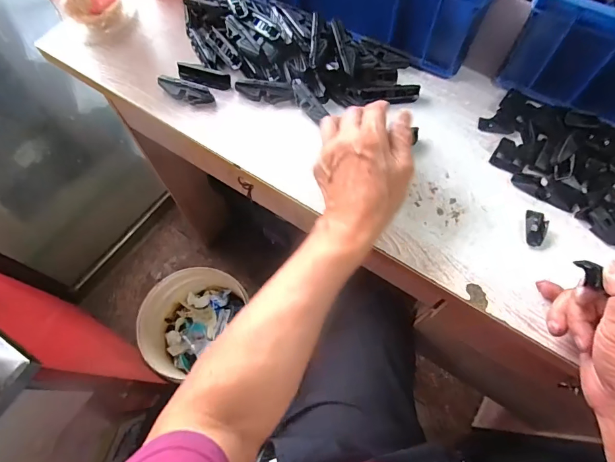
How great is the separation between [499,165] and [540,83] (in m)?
0.120

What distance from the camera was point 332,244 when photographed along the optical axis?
0.344 meters

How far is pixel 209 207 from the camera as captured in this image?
3.281 feet

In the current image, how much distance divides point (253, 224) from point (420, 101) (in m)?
0.700

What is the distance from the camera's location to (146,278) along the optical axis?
1.191 meters

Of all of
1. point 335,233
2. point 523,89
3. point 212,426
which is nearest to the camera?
point 212,426

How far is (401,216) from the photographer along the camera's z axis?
1.373ft

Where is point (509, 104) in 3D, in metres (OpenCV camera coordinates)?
(0.251, -0.157, 0.473)

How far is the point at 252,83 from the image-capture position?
0.478 m

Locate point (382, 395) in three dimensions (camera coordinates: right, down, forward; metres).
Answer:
(0.104, 0.228, 0.526)

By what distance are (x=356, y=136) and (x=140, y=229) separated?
3.340ft

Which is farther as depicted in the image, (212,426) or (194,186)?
(194,186)

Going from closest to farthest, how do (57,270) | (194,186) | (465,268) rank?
(465,268)
(194,186)
(57,270)

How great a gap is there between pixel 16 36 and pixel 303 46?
87.5cm

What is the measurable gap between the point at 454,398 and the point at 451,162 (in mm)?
797

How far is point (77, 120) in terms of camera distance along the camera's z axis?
1.137 meters

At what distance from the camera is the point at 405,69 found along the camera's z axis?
51.0 centimetres

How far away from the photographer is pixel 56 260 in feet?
3.910

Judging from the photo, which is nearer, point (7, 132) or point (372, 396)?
point (372, 396)

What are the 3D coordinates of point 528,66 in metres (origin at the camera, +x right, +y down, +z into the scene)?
(0.264, -0.195, 0.453)

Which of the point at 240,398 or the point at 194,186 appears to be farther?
the point at 194,186

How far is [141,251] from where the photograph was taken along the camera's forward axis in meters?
1.194

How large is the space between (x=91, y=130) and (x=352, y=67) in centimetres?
102.4
